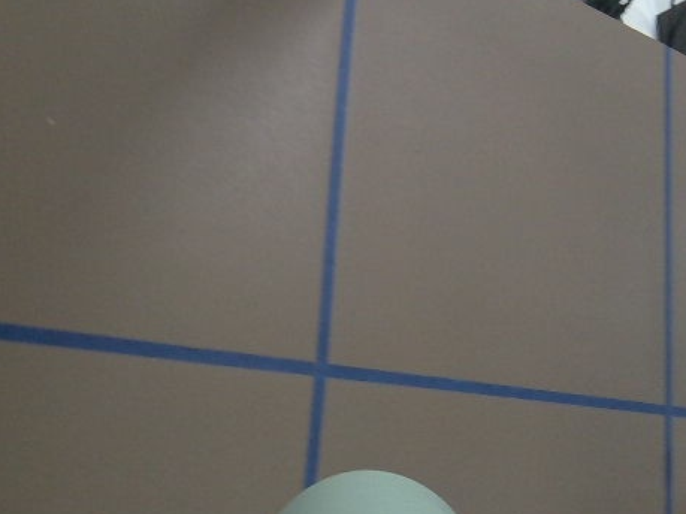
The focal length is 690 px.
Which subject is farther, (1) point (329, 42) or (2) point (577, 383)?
(2) point (577, 383)

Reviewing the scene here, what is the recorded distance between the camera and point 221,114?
1.581 feet

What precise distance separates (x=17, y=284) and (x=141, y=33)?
0.607 ft

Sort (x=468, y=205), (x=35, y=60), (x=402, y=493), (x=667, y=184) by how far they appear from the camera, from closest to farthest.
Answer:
(x=402, y=493) < (x=35, y=60) < (x=468, y=205) < (x=667, y=184)

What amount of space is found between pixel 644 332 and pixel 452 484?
0.264 meters

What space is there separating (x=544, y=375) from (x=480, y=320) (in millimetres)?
80

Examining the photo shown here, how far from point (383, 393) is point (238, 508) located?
0.436 feet

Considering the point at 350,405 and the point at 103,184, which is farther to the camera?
the point at 350,405

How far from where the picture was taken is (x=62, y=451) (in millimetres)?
390

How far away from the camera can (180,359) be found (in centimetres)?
43.4

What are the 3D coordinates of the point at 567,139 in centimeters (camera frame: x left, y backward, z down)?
(-20.6, -64.9, -10.8)

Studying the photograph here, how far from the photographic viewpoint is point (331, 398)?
481mm

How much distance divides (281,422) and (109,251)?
6.18 inches

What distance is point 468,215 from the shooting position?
57.4 centimetres

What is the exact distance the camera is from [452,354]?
54.0 centimetres

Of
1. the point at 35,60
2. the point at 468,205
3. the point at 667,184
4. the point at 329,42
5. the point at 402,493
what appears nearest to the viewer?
the point at 402,493

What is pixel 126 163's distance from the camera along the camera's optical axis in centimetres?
44.2

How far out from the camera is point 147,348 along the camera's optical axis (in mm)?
425

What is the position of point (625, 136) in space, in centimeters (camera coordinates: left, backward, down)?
(-27.6, -69.2, -11.7)

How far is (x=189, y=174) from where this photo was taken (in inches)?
18.17

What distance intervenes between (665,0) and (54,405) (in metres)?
1.002

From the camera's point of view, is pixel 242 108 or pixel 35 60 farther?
pixel 242 108

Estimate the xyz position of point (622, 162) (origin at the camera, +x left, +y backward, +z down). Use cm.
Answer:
(-27.0, -68.2, -9.1)
